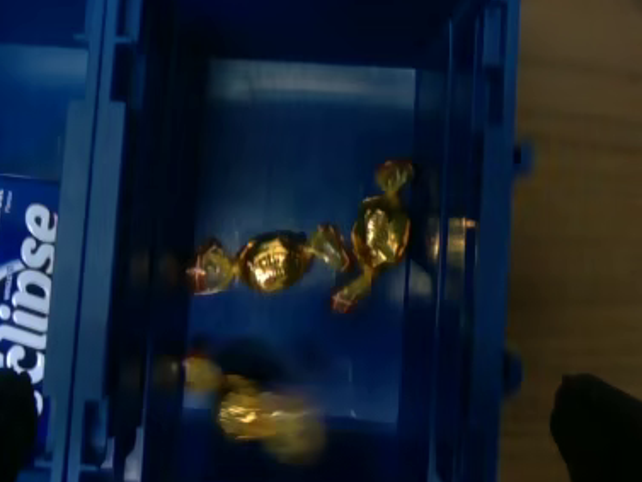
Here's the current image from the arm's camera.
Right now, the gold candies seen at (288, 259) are 0.10 metres from the gripper tips.
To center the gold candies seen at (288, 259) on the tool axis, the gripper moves 0.01 metres left and 0.04 metres down.
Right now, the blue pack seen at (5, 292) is 0.10 metres from the gripper tips.
